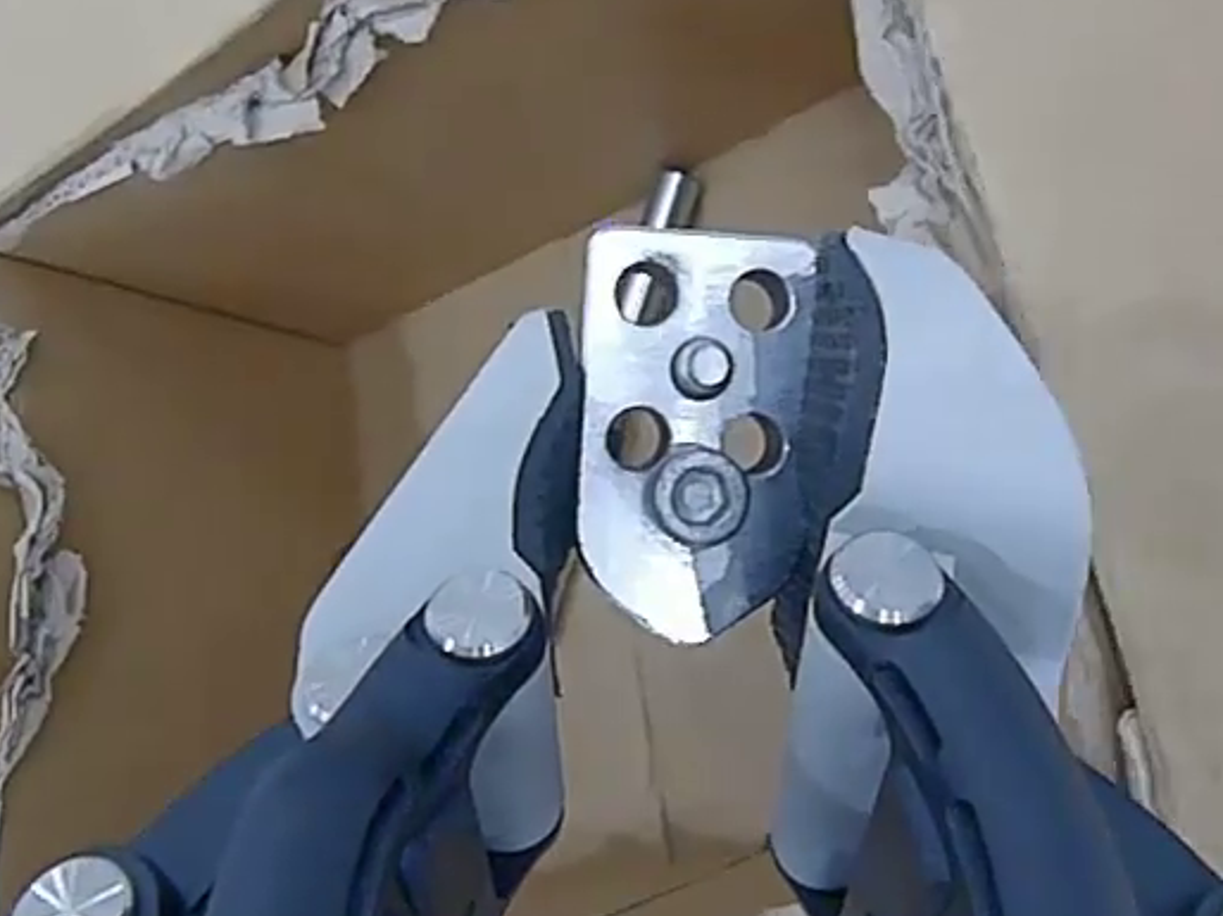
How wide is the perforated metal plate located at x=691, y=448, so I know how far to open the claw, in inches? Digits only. 0.8
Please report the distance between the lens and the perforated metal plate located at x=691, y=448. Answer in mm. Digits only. 114
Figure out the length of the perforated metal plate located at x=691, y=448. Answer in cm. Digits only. 4.1
